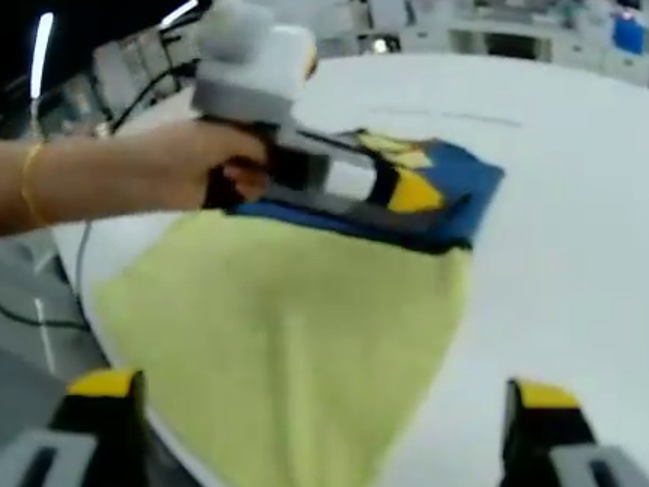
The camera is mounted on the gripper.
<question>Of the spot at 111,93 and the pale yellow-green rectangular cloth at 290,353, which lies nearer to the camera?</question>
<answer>The pale yellow-green rectangular cloth at 290,353 sits closer.</answer>
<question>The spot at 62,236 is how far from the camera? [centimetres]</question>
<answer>It's 50.9 cm away.</answer>
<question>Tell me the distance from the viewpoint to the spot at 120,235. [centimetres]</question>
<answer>Roughly 41.7 cm from the viewpoint.</answer>
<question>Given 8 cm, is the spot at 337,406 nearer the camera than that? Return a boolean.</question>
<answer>False</answer>
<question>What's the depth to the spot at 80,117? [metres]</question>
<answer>Around 3.597 m.</answer>
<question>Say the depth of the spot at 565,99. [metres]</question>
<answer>Roughly 0.453 m from the viewpoint.</answer>
